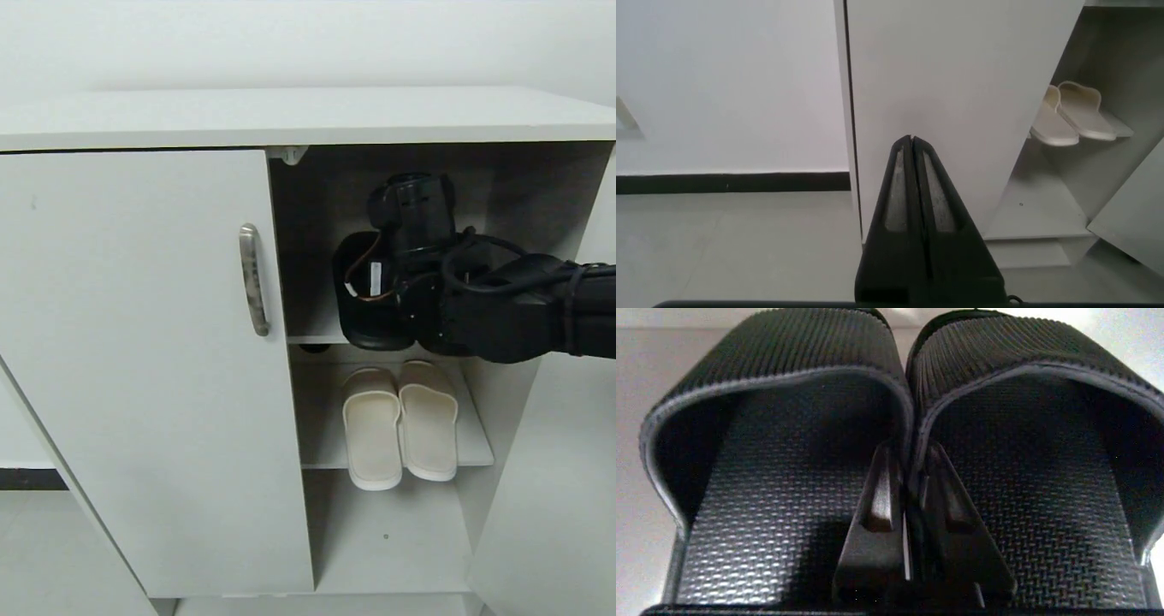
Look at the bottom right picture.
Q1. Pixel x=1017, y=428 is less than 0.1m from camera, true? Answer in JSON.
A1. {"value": false}

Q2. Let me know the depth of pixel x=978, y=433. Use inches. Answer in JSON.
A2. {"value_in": 8.5}

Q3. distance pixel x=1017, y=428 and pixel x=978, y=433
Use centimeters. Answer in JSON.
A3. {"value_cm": 3.2}

